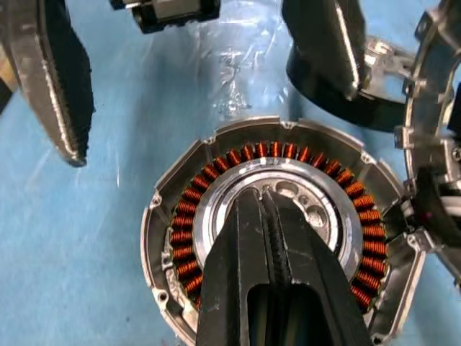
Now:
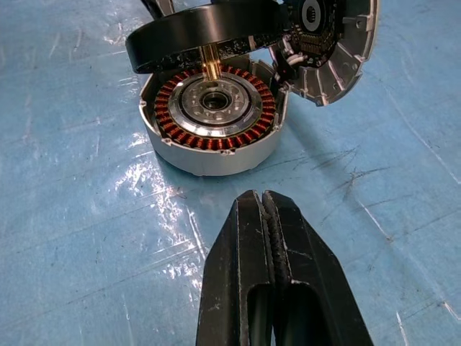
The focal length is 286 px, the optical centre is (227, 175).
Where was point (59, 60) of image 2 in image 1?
[115, 74]
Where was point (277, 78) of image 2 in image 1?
[407, 211]
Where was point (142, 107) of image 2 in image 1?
[152, 208]
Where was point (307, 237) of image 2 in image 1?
on the gripper
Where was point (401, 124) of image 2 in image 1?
out of view
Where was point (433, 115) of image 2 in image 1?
out of view
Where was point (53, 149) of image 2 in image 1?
[54, 205]
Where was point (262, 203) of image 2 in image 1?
on the gripper
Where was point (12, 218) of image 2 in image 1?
out of view
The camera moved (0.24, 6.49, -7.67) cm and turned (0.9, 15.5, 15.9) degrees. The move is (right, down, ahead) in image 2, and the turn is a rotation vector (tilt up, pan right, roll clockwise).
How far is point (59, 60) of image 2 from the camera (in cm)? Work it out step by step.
Same point in image 1: (115, 74)
Lens distortion: small
Corrected for the turn = (115, 74) rotated by (-0.9, -15.5, -15.9) degrees = (-15, 114)
Disparity in x = -15 − 59 = -74 px
Pixels from centre = -15 − 227 = -242 px
Depth = (focal length × move right − pixels from centre × move ahead) / disparity = (286 × 0.24 − (-242) × (-7.67)) / (-74) = (68.64 − 1856.14) / (-74) = -1787.5 / (-74) = 24.2 cm
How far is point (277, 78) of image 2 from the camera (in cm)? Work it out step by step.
Same point in image 1: (407, 211)
Lens distortion: small
Corrected for the turn = (407, 211) rotated by (-0.9, -15.5, -15.9) degrees = (317, 176)
Disparity in y = 176 − 78 = 98 px
Pixels from centre = 176 − 175 = 1 px
Depth = (focal length × move down − pixels from centre × move ahead) / disparity = (286 × 6.49 − 1 × (-7.67)) / 98 = (1856.14 − (-7.67)) / 98 = 1863.81 / 98 = 19.0 cm
